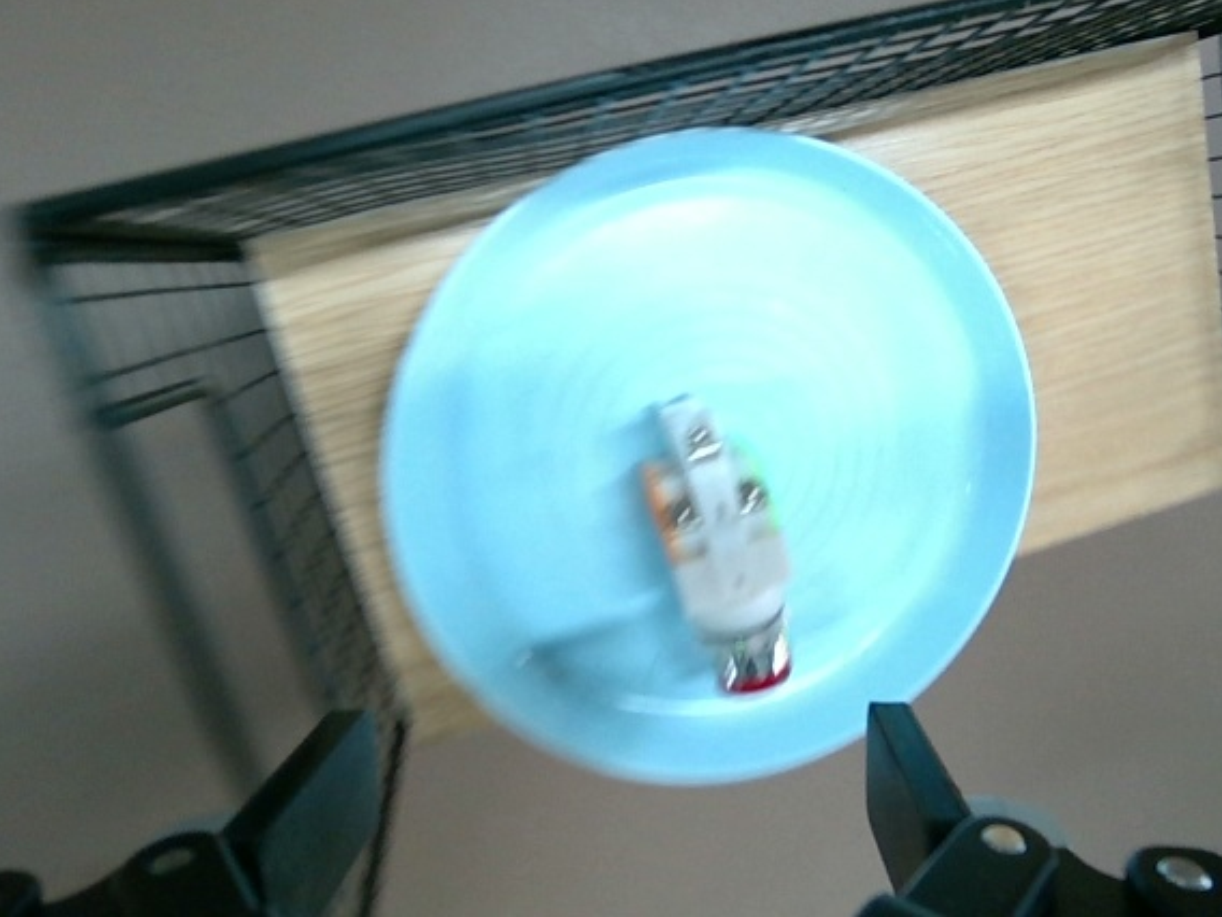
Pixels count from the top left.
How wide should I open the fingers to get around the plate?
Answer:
Around 18.5 cm.
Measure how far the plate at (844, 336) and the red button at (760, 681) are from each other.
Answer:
Around 10.1 cm.
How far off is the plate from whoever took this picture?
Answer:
Around 24.6 cm.
